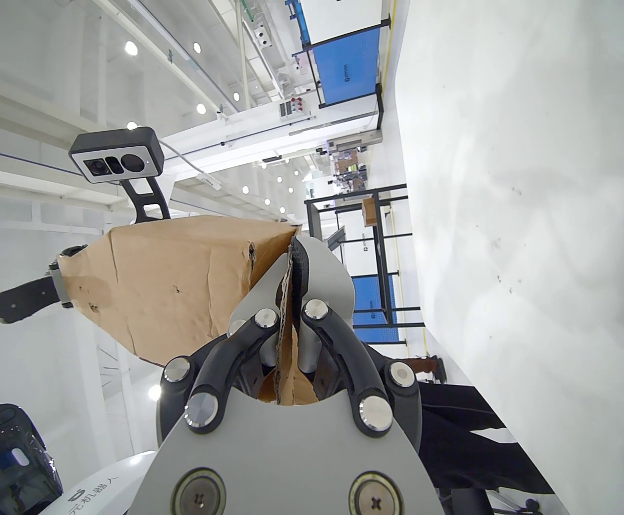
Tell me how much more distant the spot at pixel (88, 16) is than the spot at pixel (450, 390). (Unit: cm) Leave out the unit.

178.9

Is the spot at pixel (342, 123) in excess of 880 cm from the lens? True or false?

False

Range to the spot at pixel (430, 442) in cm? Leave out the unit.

69.4

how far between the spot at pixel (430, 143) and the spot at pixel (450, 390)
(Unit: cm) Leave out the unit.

92.2

